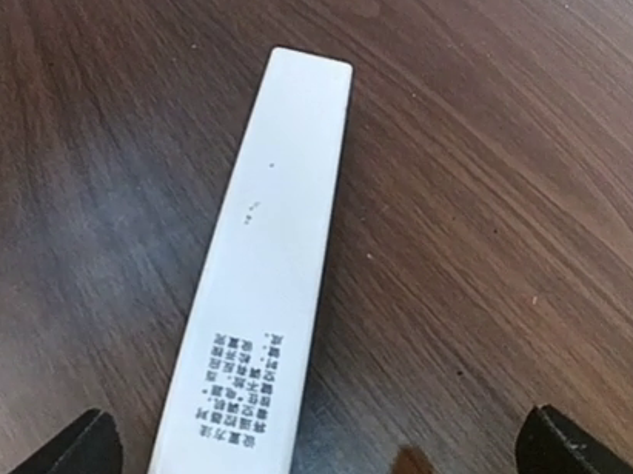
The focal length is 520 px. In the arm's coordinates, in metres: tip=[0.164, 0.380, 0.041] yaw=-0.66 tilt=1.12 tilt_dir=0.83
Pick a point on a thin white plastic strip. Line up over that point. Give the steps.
Thin white plastic strip: at (221, 462)
Going straight down, the gripper lands at: (299, 466)
Error right in the image ≈ -0.020 m
Error up in the image ≈ -0.003 m
Image right, in the arm's axes = (cos(yaw), sin(yaw)) = (cos(-0.66), sin(-0.66)) = (0.790, -0.613)
Image up, in the arm's axes = (-sin(yaw), cos(yaw)) = (0.613, 0.790)
Move = error right · image right + error up · image up = -0.020 · (0.790, -0.613) + (-0.003) · (0.613, 0.790) = (-0.018, 0.010) m
Target = tip + move = (0.164, 0.380) + (-0.018, 0.010) = (0.146, 0.390) m
Distance to move = √((-0.018)² + 0.010²) = 0.021 m
Lined up before moving (within 0.02 m)? 0.021 ≥ 0.02, so no
